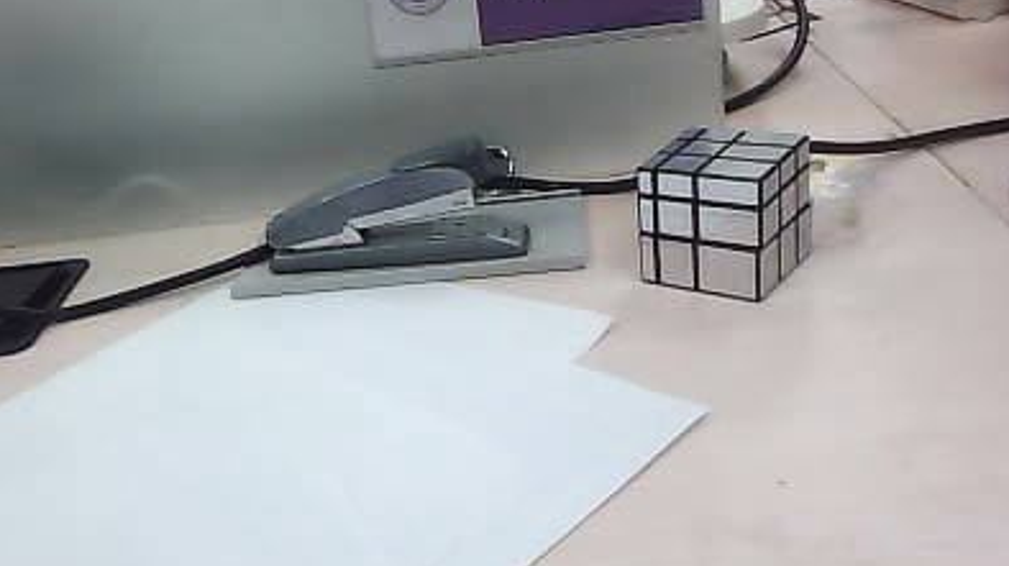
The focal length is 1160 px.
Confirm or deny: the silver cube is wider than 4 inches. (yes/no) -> No
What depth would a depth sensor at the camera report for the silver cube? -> 20 inches
